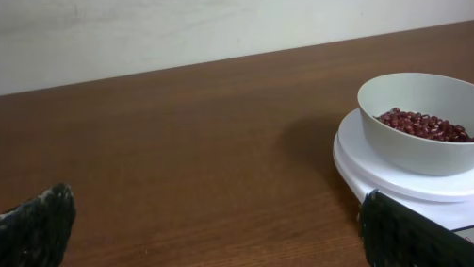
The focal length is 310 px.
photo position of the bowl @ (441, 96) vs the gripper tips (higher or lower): higher
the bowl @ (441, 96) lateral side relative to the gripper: right
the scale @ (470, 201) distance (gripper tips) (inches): 10
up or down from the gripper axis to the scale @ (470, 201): down
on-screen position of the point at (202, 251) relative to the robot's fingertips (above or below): below
